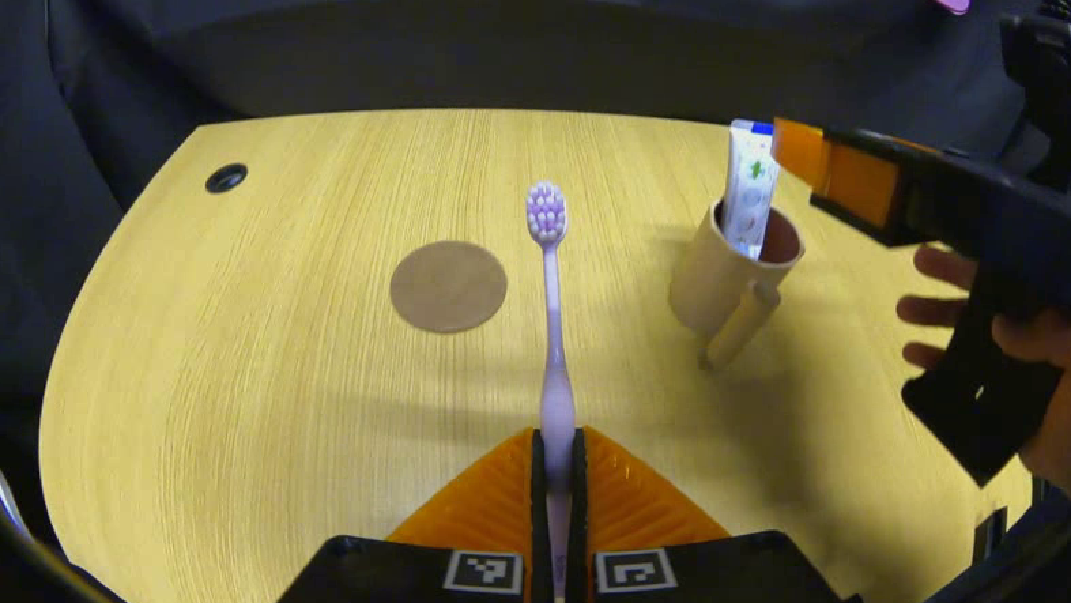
A gripper closing on the round brown coaster @ (448, 279) needs an opening of about 9.2 cm.
Comparing the beige cup @ (726, 300) and the slim pale plastic toothbrush @ (545, 207), the smaller distance from the camera belongs to the slim pale plastic toothbrush.
